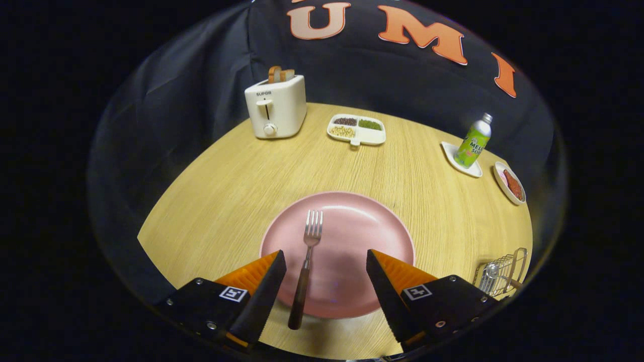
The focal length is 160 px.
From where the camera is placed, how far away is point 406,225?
248mm

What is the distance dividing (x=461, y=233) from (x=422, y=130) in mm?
446

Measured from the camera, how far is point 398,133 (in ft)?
1.517

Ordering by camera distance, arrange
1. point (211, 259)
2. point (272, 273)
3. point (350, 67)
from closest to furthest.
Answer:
point (272, 273), point (211, 259), point (350, 67)

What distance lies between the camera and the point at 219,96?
23.01 inches

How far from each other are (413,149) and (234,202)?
0.464 metres

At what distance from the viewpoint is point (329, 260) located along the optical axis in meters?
0.208

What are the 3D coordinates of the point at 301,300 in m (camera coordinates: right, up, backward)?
(-0.027, -0.140, -0.137)

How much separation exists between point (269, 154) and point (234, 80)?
0.673 m

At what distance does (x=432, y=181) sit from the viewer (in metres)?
0.317

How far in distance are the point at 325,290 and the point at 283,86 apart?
1.471ft

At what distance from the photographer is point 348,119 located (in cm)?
49.1

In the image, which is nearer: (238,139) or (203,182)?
(203,182)

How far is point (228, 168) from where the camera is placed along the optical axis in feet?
1.118

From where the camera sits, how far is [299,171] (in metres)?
0.338

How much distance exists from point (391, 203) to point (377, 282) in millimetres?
201

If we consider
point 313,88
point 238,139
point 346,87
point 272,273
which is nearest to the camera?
point 272,273

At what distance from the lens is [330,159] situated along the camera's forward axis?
36.6 cm

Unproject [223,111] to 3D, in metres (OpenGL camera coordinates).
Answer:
(-0.553, 0.468, -0.668)

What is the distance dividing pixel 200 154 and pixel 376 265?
3.183 ft

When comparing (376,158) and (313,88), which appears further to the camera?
(313,88)

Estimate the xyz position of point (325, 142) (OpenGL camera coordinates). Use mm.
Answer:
(-2, 137, -417)

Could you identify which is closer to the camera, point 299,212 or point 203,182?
point 299,212
